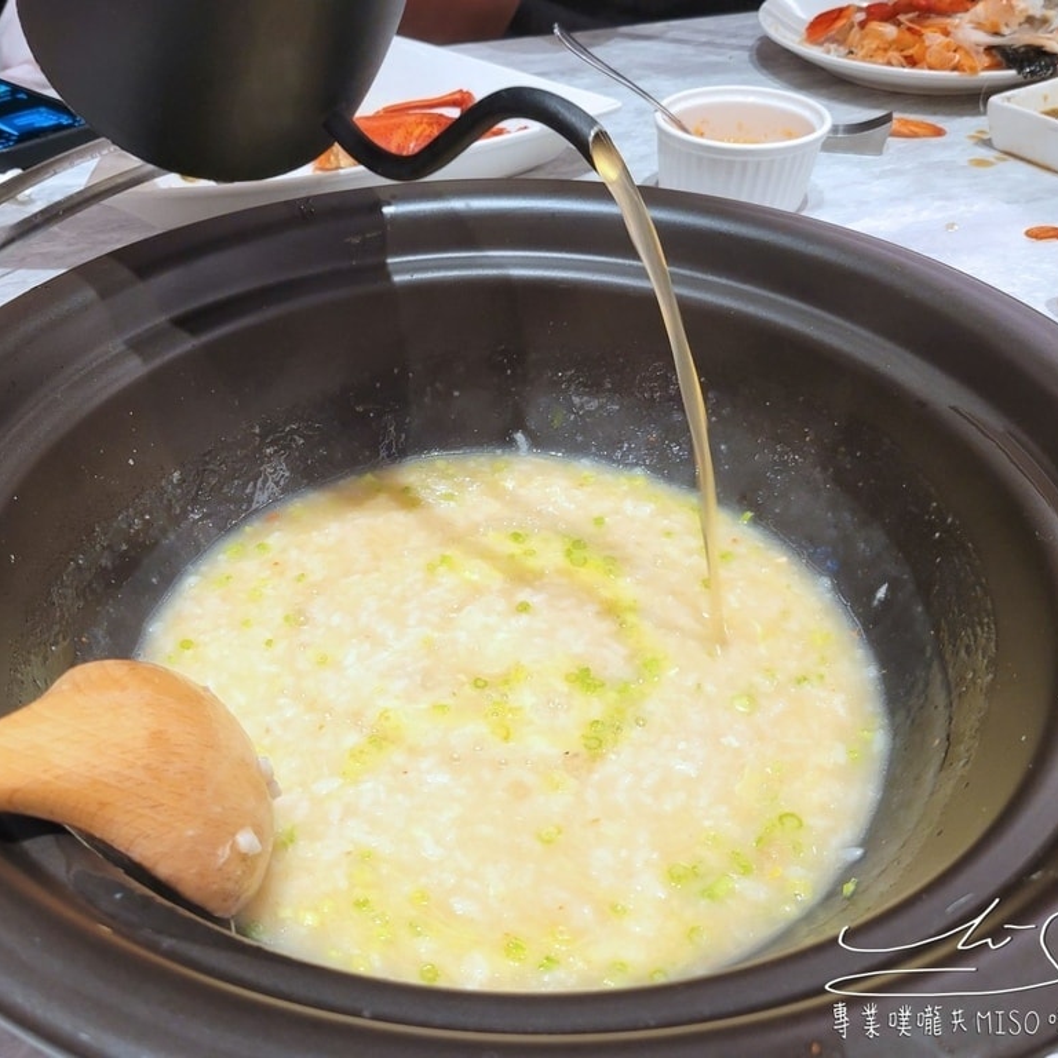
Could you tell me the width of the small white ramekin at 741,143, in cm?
7.6 cm
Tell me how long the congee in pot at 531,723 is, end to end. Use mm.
267 mm
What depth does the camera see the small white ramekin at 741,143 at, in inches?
28.0 in
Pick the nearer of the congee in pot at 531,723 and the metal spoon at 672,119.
the congee in pot
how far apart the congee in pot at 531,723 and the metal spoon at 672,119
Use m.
0.338 m
